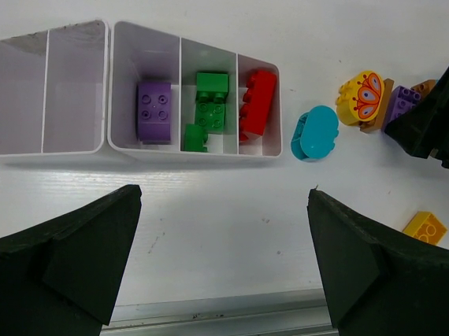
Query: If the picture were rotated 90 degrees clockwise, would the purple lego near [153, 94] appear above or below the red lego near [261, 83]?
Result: Above
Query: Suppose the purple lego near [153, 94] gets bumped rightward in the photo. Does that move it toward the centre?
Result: Yes
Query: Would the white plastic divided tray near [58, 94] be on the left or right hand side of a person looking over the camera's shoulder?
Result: Left
